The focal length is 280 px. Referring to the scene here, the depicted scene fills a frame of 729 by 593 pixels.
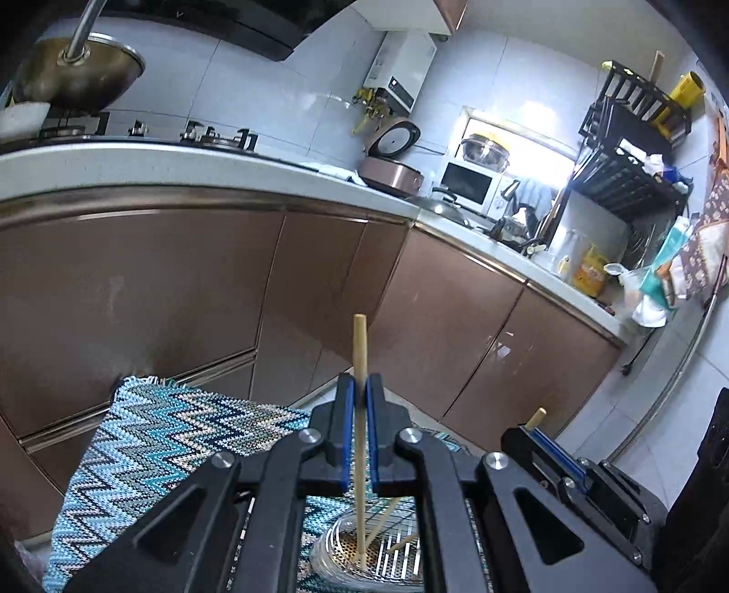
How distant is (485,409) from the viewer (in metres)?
0.94

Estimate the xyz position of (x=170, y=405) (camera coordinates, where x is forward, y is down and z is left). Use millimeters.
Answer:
(323, 144, 280)

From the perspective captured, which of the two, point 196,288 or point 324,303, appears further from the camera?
point 324,303

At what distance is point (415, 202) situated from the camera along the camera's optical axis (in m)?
0.97

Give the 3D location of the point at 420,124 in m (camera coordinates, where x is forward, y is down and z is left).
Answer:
(1.331, -1.044, -0.343)

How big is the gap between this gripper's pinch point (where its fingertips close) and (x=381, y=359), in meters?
1.02

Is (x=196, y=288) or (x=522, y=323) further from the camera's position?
(x=522, y=323)

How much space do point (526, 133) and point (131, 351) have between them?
71.94 inches

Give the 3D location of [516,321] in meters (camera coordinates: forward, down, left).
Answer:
(0.829, 0.049, -0.520)

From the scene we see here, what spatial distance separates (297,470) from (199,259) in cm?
38.5

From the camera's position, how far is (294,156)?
1.03 meters

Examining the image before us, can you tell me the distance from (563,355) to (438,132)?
50.99 inches

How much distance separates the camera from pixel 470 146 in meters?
1.23

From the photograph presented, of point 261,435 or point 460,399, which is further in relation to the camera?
point 460,399

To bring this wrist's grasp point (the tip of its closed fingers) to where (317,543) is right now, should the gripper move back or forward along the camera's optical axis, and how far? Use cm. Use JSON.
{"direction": "forward", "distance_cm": 7.4}

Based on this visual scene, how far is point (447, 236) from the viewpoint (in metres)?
0.90

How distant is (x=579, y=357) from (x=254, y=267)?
3.275ft

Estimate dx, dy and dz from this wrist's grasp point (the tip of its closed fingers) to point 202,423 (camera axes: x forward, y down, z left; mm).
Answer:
(194, 130, 224)

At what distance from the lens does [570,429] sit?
72.8 centimetres

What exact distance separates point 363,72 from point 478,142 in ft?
2.25

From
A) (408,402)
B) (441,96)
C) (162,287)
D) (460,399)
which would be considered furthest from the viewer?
(441,96)

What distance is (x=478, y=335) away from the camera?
0.91 metres

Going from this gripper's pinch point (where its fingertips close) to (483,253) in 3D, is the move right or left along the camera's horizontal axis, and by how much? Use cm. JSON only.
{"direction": "right", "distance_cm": 40.3}

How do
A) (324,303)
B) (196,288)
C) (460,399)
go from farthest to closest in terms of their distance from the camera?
1. (460,399)
2. (324,303)
3. (196,288)

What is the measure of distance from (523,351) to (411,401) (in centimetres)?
49.6

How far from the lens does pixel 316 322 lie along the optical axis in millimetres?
759

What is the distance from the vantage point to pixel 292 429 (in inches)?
14.87
